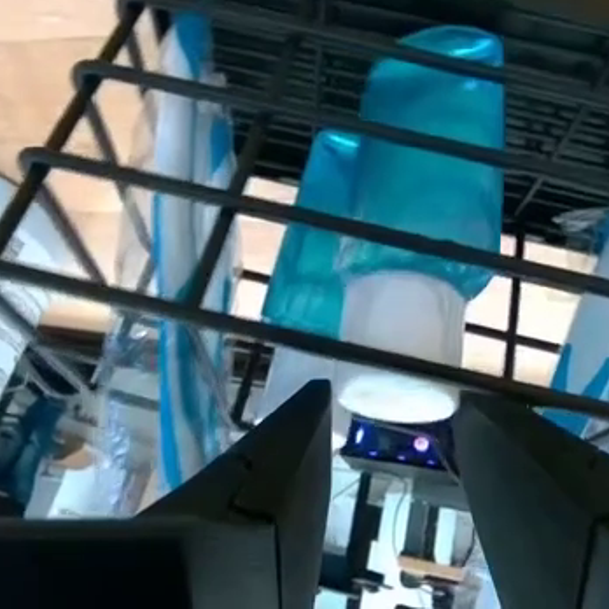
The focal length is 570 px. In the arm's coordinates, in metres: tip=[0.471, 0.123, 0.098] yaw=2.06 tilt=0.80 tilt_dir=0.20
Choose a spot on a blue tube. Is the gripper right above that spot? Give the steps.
Blue tube: at (375, 207)
Where the gripper would land: (389, 398)
Offset right in the picture ≈ -0.012 m
Offset up in the picture ≈ 0.014 m
Picture right, in the arm's axes = (cos(yaw), sin(yaw)) = (cos(2.06), sin(2.06)) = (-0.470, 0.883)
Picture up, in the arm's axes = (-sin(yaw), cos(yaw)) = (-0.883, -0.470)
Move = offset right × picture right + offset up × picture up = -0.012 × (-0.470, 0.883) + 0.014 × (-0.883, -0.470) = (-0.007, -0.017) m
Goal = tip + move = (0.471, 0.123) + (-0.007, -0.017) = (0.464, 0.106) m
Distance to move = √((-0.007)² + (-0.017)²) = 0.018 m
Lined up (within 0.02 m)? 0.018 < 0.02, so yes
